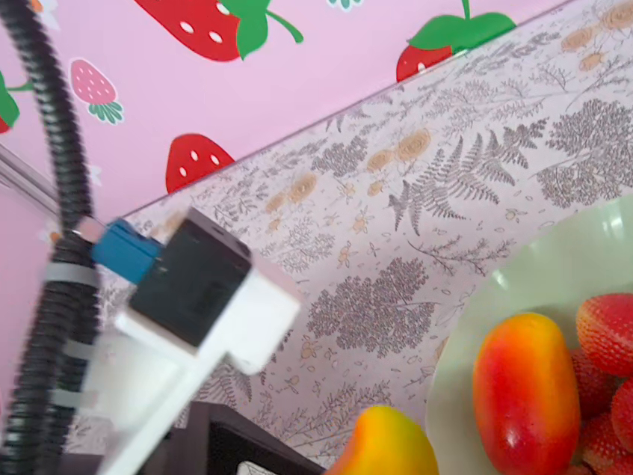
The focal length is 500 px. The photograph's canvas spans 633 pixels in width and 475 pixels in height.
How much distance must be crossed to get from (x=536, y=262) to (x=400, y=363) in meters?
0.134

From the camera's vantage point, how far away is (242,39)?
0.656 metres

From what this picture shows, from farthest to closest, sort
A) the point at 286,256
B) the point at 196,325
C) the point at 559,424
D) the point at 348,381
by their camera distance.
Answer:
the point at 286,256, the point at 348,381, the point at 559,424, the point at 196,325

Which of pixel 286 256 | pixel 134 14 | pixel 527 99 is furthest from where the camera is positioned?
pixel 134 14

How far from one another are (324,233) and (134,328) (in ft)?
1.306

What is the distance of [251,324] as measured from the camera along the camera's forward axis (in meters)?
0.138

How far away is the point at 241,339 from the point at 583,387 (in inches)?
7.57

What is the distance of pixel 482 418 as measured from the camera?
0.770 feet

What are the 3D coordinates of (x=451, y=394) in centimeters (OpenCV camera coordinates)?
(7.5, 8.2, 26.7)

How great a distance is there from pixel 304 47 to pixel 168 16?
0.171m

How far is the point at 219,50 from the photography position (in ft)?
2.215

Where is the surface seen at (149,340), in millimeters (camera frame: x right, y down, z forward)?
(-43, 26, 134)

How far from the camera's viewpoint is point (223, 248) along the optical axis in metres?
0.134

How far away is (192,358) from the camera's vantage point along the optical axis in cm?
13.6

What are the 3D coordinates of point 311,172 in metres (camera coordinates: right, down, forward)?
(-0.003, -0.071, 0.616)

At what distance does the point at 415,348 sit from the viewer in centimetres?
37.1

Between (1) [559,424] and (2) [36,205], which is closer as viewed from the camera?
(1) [559,424]

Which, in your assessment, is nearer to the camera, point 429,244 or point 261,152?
point 429,244

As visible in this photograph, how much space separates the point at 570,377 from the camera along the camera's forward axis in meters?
0.226

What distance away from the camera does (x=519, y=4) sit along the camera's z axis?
0.548 meters

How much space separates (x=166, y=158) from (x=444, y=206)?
52.7 cm

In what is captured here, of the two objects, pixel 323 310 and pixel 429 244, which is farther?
pixel 323 310

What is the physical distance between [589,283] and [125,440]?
9.75 inches
